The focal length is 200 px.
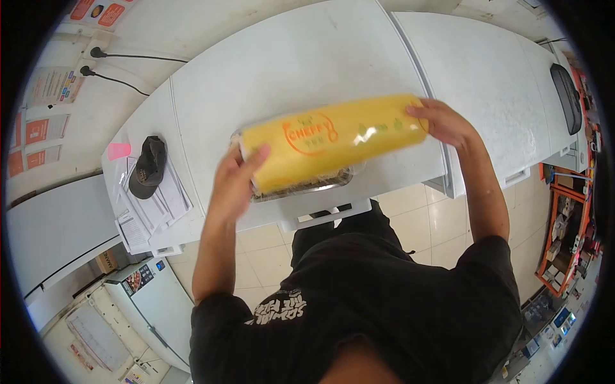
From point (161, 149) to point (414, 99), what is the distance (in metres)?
0.787

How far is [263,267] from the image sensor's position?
1.739 meters

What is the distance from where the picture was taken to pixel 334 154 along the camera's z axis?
0.275 metres

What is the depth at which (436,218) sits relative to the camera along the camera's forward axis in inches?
53.20

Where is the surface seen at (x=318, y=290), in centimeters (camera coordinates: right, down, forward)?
(2.2, 18.8, 36.4)

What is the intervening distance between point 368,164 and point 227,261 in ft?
1.367

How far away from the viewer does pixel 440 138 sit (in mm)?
282

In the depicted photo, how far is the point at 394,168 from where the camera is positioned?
0.503 meters

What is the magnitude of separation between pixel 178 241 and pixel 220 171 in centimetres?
67.8

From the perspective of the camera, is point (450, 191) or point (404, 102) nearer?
point (404, 102)

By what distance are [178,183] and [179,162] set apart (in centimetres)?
8.0

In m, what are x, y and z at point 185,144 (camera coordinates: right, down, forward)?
(-0.435, -0.188, 0.582)

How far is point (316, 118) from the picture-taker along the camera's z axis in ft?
0.875

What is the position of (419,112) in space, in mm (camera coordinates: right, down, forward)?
(175, -133, 251)

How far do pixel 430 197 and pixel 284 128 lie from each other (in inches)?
58.05

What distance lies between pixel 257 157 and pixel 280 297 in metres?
0.201

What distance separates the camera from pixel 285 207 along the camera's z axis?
58.1cm

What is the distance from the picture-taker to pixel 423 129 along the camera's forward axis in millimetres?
281

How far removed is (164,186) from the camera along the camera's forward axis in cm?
63.1
